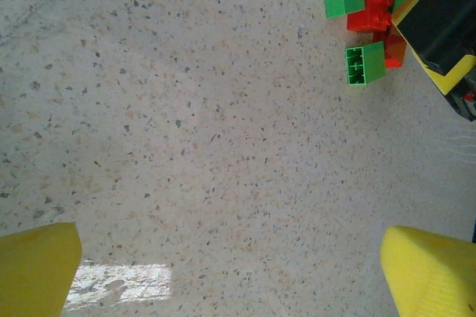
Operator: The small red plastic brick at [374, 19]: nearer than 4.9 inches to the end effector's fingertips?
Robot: No.
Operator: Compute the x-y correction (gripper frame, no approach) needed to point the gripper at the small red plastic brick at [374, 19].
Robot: 4.6 inches to the right; 1.6 inches up.
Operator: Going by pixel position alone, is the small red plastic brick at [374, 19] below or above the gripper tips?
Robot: Above.
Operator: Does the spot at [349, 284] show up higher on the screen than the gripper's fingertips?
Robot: No.
